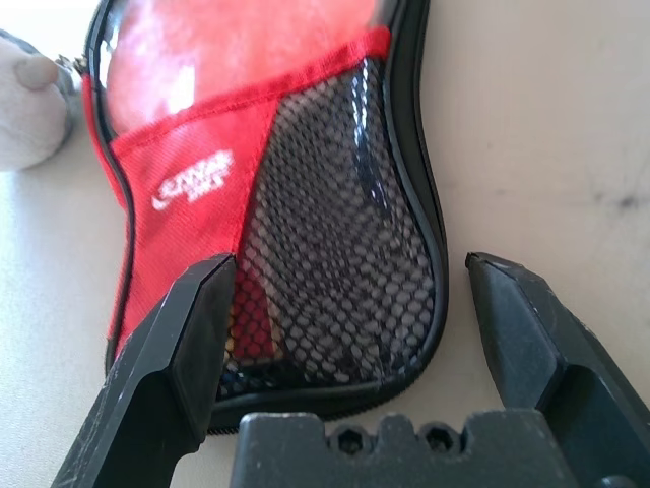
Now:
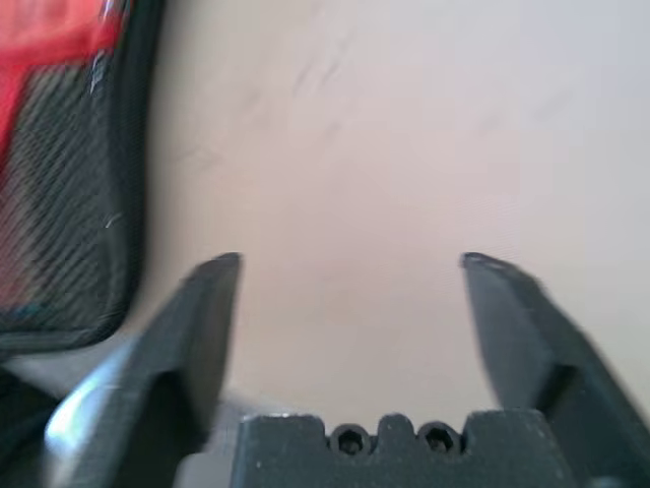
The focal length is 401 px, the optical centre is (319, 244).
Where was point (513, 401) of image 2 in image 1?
on the gripper
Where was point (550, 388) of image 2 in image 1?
on the gripper
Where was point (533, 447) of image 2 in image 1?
on the gripper
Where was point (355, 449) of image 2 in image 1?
on the gripper
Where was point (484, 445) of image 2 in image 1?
on the gripper
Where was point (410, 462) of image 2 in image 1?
on the gripper
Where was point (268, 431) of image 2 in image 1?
on the gripper
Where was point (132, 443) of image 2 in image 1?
on the gripper
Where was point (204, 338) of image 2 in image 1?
on the gripper
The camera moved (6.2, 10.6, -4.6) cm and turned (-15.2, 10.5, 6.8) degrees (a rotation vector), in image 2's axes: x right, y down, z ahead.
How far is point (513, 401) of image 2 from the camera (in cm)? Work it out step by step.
Match in image 1: it moves with the camera, so can't triangulate
Depth: about 9.3 cm
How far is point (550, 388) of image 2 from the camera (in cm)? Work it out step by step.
Match in image 1: it moves with the camera, so can't triangulate
Depth: about 8.2 cm
